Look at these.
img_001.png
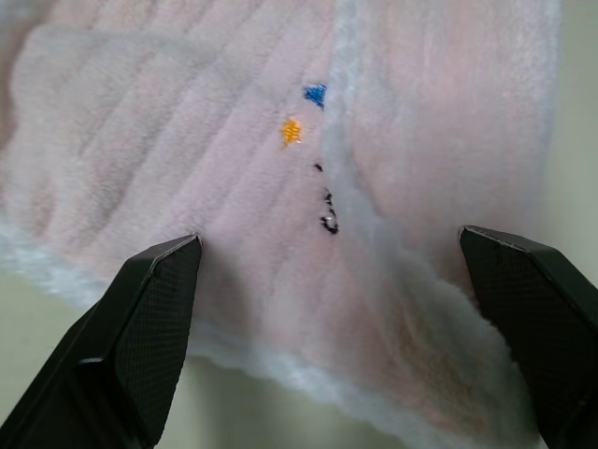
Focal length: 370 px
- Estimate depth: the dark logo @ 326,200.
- Maybe 100 mm.
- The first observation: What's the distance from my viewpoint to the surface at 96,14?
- 112 mm, roughly.
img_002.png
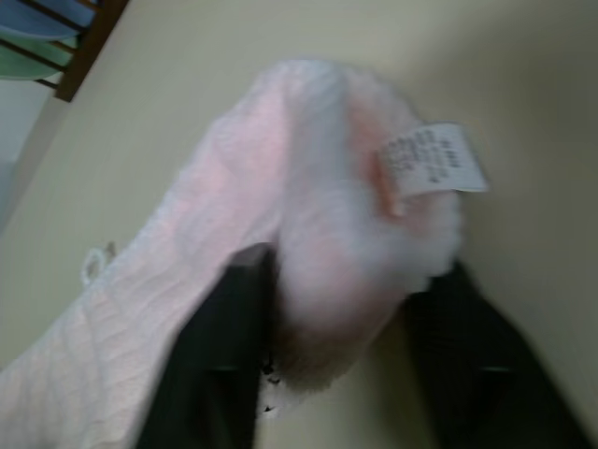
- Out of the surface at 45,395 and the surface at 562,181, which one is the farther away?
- The surface at 45,395 is further away.
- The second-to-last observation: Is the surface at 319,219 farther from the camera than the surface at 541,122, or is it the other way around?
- The surface at 541,122, I'd say.
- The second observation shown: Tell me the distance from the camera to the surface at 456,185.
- It's roughly 75 mm from the lens.
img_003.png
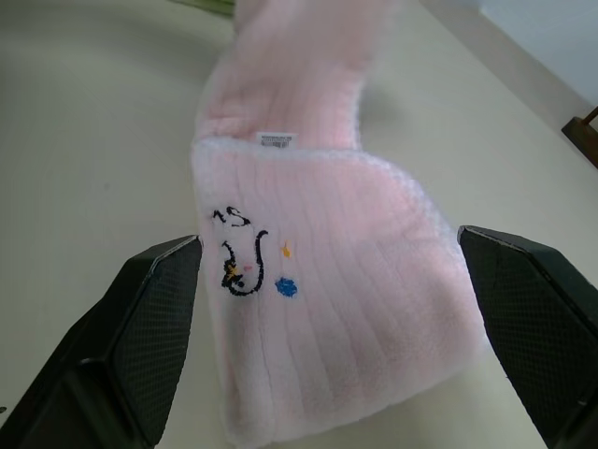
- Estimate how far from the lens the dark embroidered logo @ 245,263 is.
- It's roughly 147 mm from the lens.
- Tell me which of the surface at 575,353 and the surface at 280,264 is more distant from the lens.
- That would be the surface at 280,264.
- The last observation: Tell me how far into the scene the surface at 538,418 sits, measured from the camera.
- About 70 mm from the camera.
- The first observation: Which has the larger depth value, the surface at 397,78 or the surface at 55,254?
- The surface at 397,78 lies farther out.
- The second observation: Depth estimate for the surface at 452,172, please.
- Roughly 77 mm from the viewpoint.
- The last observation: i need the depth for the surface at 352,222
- It's 169 mm away.
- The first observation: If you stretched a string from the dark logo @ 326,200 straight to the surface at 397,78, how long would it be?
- That's roughly 49 mm.
